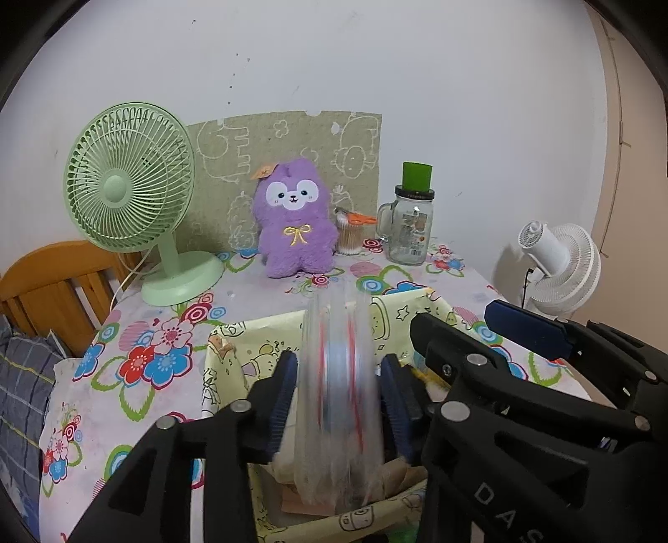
How far is pixel (x=257, y=170) from me, looking through this camera, in cm?
about 45.3 cm

How much distance separates the camera from pixel (x=194, y=362), in cm?
about 27.2 cm

Estimate the camera's range to pixel (x=445, y=216). I need it in cm.
about 59.0 cm

What depth does the camera see pixel (x=419, y=169) at, in cm?
about 38.3 cm

Say whether pixel (x=374, y=320) sits closer to the lens than pixel (x=213, y=141) does. Yes or no?
yes

Please estimate how far pixel (x=351, y=328) lies from pixel (x=257, y=170). I need it in cm.
about 45.0 cm

Would you say pixel (x=351, y=328) sits under 6 cm away from the camera? Yes or no?
no

Now find how far pixel (x=419, y=169) is from pixel (x=194, y=362). I need it in cm.
about 44.5 cm

